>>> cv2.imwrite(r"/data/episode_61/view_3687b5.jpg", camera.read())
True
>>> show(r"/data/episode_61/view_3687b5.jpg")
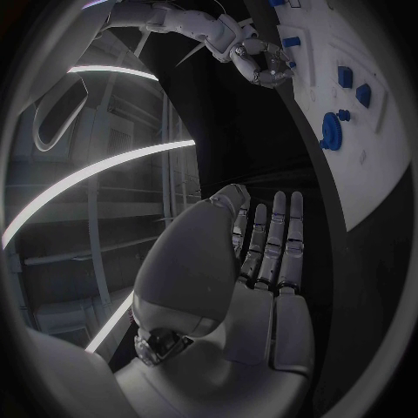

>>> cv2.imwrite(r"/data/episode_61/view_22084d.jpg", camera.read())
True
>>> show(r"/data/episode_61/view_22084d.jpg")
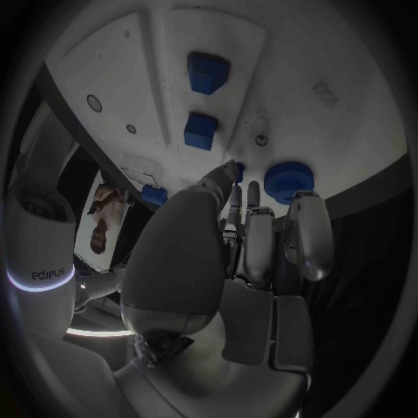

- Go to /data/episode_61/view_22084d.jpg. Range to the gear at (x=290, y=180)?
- 3.8 inches
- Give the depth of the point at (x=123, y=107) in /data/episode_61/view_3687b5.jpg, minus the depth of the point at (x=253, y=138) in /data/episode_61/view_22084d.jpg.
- 68.4 inches
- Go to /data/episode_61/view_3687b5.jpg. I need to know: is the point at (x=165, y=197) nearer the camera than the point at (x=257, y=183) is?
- No
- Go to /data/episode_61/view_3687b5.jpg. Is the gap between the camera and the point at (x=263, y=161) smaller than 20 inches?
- No
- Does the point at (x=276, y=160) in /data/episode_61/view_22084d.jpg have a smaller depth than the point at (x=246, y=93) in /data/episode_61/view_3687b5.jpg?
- Yes
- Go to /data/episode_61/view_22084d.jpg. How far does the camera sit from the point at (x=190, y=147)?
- 4.4 inches
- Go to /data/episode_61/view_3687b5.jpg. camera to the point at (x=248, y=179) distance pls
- 47.9 inches
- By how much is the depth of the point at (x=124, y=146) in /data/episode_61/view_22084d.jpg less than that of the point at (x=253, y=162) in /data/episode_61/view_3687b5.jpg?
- 40.6 inches
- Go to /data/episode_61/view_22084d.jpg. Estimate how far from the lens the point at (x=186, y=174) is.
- 6.8 inches
